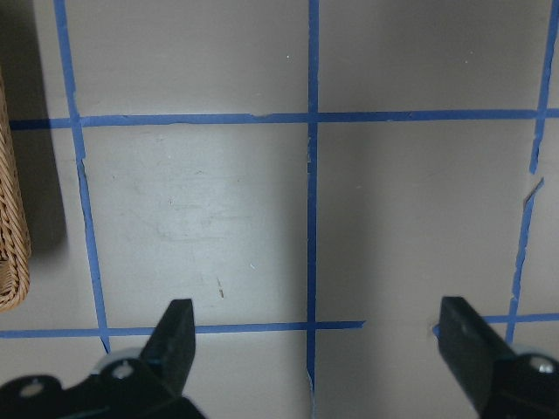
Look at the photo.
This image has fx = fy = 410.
What's the camera depth reading for point 539,116?
42.6 centimeters.
Tell me how far into the scene point 285,205 sits, measured from the camera.
43.8 centimeters.
How far away does point 71,278 sit from the point where this was shot?
44.8 centimeters.
what is distance of point 332,51 to the camera
40.1 centimeters.
